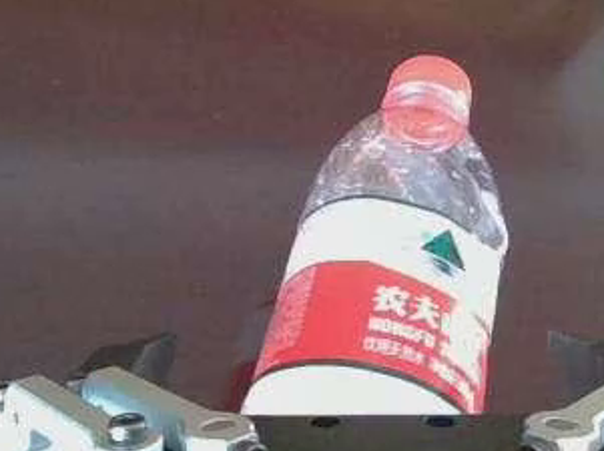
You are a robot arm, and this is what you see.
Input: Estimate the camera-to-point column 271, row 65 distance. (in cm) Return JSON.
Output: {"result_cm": 33.0}
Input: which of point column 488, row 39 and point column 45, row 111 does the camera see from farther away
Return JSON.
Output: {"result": "point column 488, row 39"}
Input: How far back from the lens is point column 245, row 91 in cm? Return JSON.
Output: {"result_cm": 31.7}
